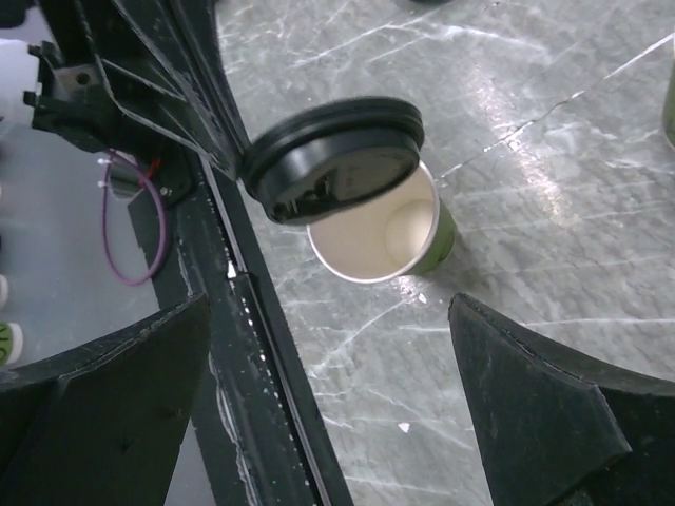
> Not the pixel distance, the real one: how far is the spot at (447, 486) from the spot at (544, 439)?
28.5 cm.
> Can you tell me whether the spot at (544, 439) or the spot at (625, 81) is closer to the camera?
The spot at (544, 439).
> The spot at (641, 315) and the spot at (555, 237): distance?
7.5 cm.
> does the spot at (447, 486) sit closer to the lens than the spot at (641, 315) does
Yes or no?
No.
